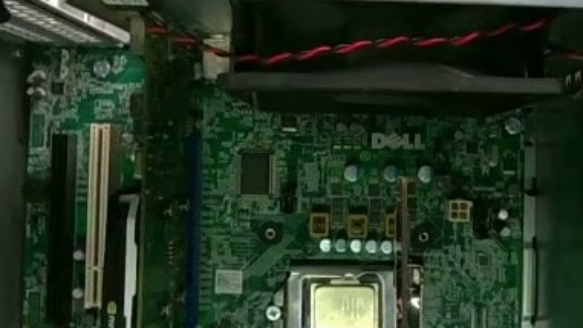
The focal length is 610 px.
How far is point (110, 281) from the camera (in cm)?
22.5
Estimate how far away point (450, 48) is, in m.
0.155
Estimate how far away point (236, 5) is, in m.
0.155
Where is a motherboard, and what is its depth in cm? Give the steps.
Position in the image: (231, 255)
Endpoints: (24, 269), (520, 272)
Size in pixels = √((520 − 24)² + (272 − 269)²) = 496 px
Actual size ≈ 24.2 cm
Depth = focal length × actual size / size in pixels = 610 × 24.2 / 496 = 29.8 cm
